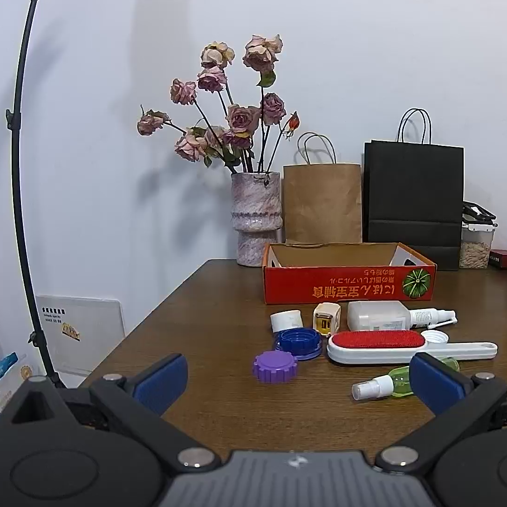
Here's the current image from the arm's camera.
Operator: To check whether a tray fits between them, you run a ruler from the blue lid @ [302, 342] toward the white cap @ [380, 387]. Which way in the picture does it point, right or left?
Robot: right
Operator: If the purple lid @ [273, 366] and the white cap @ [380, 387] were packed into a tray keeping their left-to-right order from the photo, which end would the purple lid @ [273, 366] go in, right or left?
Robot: left
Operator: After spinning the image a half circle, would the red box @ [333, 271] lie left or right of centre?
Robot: left
